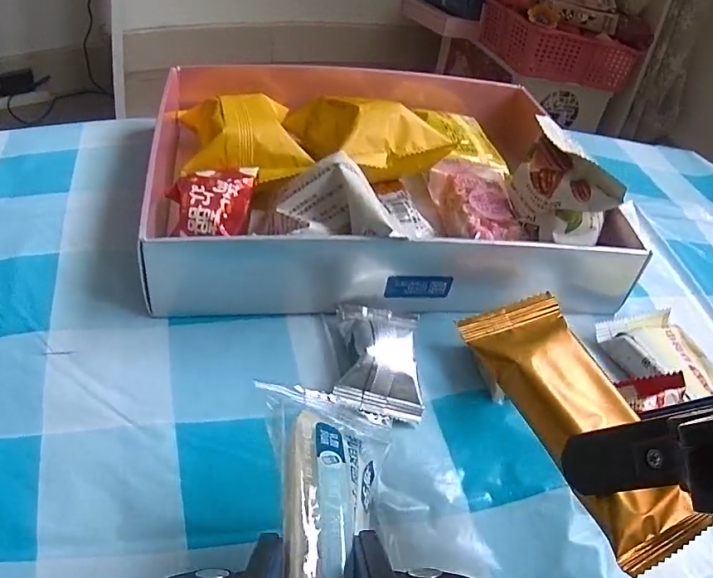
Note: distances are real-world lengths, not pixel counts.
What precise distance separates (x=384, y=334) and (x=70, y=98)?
3.478ft

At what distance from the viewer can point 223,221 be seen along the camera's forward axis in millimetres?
283

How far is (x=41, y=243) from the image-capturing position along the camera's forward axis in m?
0.297

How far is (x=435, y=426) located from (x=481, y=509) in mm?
42

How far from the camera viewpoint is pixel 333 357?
27.5 centimetres

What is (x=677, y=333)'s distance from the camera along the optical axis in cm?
30.5

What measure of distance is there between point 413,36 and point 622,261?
1.204 meters

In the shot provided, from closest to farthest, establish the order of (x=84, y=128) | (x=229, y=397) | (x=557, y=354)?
(x=557, y=354) < (x=229, y=397) < (x=84, y=128)

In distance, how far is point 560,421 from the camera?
0.185m

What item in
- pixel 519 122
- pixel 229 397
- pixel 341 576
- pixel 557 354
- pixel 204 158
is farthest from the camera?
pixel 519 122

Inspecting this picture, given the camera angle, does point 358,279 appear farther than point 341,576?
Yes

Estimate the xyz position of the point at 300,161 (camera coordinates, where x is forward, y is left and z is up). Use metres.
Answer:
(0.327, 0.029, 0.069)

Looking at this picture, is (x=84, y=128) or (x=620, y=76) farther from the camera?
(x=620, y=76)

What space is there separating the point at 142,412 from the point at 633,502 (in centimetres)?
18.4

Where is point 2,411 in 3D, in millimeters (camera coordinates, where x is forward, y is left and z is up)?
(221, 145, -45)

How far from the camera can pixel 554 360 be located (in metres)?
0.198

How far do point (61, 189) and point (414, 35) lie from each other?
1.195 metres

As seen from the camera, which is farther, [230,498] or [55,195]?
[55,195]

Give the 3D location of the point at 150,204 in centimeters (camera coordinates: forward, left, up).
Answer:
(27.0, 9.2, 4.0)

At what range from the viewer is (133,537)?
0.195 m

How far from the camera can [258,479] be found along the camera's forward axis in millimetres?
223

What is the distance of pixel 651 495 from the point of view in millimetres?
157

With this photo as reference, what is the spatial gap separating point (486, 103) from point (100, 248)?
0.286 meters
